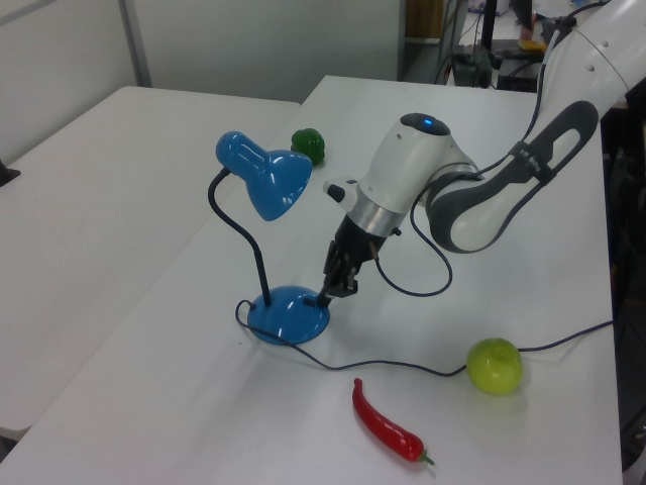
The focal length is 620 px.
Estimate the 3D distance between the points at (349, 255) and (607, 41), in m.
0.448
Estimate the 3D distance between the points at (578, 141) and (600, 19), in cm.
15.8
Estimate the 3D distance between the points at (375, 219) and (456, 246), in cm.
12.8
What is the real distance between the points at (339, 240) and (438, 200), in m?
0.176
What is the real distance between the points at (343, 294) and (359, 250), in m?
0.081
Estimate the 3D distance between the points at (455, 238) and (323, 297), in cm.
27.9
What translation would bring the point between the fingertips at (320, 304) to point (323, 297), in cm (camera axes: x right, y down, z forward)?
0.5, -1.4, -2.2
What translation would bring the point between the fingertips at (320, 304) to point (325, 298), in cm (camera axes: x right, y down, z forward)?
0.8, -1.2, -2.5
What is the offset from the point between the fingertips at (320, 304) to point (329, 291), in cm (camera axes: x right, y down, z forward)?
1.5, -2.6, -5.4
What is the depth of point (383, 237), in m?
0.943
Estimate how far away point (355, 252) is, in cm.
93.3
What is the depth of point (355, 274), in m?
0.952
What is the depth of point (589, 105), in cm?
77.6
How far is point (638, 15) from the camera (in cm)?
76.0
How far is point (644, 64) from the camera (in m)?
0.778
